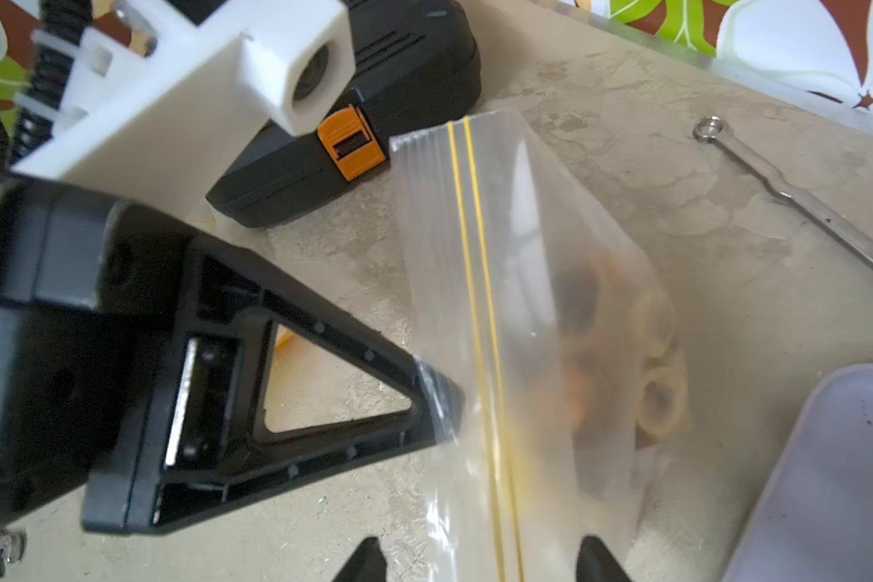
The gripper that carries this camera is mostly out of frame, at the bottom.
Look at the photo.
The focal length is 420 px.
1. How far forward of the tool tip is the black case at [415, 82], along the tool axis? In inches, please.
The black case at [415, 82] is 11.6 in ahead.
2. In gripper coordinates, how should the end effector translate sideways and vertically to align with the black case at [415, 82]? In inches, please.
The in-plane displacement from the gripper axis to the black case at [415, 82] amounts to 1.9 in to the left and 3.9 in up.
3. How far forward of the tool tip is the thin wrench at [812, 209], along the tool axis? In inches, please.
The thin wrench at [812, 209] is 7.7 in ahead.
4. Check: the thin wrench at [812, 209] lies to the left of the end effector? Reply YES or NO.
NO
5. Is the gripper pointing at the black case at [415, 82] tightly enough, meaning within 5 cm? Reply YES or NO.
NO
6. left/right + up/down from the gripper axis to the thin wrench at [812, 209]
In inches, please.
You'd move 8.0 in to the right and 1.3 in up.
